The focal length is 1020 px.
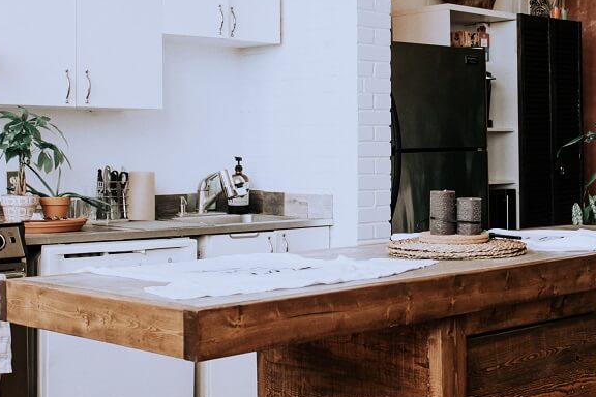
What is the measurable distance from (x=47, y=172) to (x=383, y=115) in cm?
150

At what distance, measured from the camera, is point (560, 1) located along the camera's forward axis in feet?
21.8

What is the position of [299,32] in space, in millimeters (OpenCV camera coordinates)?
(9, -773, 4793)

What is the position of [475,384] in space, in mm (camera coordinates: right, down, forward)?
(430, 450, 2459)

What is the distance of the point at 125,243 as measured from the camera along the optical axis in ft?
13.0

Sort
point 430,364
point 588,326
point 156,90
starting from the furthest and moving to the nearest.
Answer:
point 156,90, point 588,326, point 430,364

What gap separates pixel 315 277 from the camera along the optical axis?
7.21ft

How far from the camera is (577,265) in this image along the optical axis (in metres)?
2.67

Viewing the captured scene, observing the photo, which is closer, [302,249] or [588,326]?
[588,326]

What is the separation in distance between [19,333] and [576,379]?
1.89m

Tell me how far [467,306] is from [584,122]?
15.0 ft

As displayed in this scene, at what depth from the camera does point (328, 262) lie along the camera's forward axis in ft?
8.46

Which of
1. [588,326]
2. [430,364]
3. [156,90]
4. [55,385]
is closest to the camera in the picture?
[430,364]

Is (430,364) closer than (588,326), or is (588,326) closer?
(430,364)

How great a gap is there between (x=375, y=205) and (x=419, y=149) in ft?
1.76

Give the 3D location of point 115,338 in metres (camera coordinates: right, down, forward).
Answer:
(-0.35, 0.27, 1.99)

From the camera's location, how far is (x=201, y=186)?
15.9ft

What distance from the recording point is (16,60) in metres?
3.98

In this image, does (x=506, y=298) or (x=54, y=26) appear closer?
(x=506, y=298)

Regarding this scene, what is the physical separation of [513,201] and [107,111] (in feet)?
8.16

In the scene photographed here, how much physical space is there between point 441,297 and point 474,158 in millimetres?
3156

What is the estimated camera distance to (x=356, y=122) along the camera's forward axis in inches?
179

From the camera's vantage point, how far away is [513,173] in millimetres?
5897
